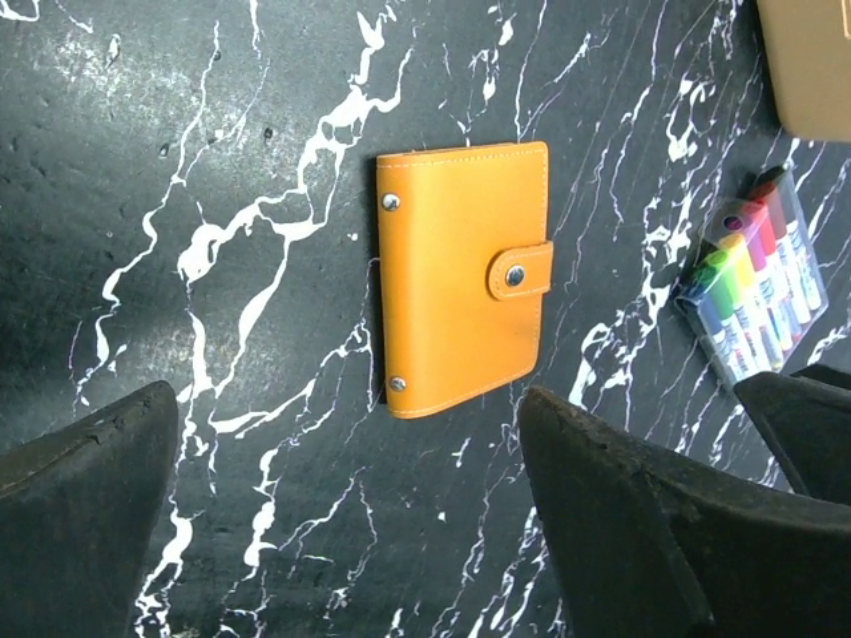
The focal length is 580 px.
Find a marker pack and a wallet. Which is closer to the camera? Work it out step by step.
Marker pack: at (751, 299), depth ~ 35.2 cm
Wallet: at (466, 246), depth ~ 22.3 cm
Compare the depths: 22.3 < 35.2
Closer: wallet
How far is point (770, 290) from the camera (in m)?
0.36
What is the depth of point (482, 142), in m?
0.23
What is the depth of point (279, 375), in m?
0.22
